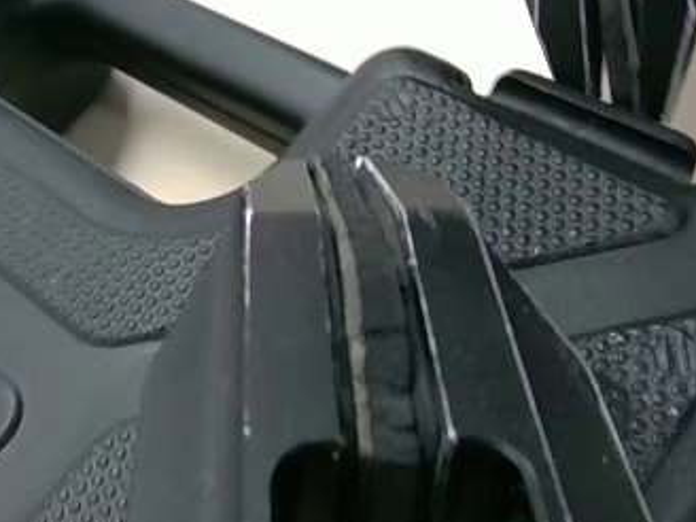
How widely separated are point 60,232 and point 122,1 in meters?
0.073

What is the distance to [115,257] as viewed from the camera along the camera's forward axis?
118 mm

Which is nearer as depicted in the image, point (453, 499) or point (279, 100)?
point (453, 499)

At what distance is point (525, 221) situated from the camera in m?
0.109

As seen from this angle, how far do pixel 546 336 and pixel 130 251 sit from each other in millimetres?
70

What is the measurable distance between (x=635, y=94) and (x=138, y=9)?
105 millimetres

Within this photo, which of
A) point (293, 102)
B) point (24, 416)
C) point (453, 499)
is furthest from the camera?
point (293, 102)

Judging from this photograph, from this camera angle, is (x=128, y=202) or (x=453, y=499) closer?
(x=453, y=499)

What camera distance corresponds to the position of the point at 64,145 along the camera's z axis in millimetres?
137

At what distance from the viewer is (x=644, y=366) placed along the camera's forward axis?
0.097 metres

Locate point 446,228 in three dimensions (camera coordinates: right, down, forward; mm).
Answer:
(9, -3, 74)

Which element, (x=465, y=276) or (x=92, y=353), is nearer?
(x=465, y=276)

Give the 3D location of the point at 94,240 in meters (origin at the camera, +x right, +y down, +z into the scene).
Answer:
(-0.037, -0.003, 0.121)

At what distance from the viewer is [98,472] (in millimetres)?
99

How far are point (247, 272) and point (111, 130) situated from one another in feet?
0.508

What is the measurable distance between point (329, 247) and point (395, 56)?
0.065 metres

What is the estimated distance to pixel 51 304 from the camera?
11.6 cm

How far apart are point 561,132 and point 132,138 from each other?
0.406ft

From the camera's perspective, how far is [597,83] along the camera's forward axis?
12.5cm

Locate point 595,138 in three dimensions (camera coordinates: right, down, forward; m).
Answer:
(0.035, -0.017, 0.119)

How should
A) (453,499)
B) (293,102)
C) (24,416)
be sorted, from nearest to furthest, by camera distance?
(453,499), (24,416), (293,102)

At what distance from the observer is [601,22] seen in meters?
0.122

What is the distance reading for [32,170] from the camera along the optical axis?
0.131 metres
